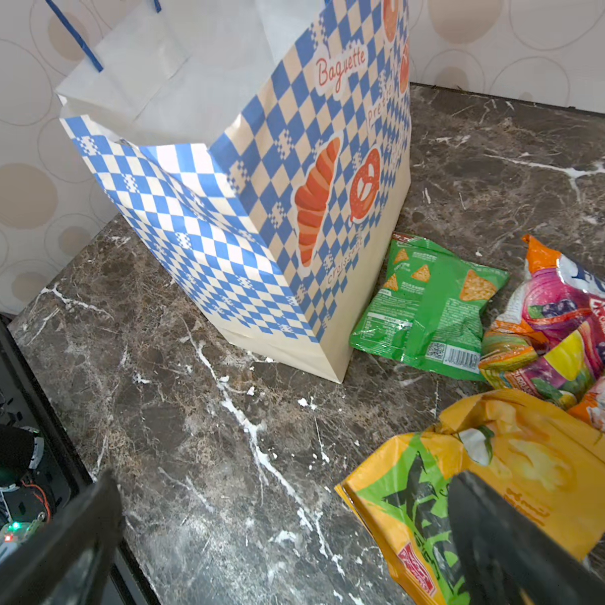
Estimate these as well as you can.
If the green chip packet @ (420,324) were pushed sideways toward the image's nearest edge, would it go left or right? right
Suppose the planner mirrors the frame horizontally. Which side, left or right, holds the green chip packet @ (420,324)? left
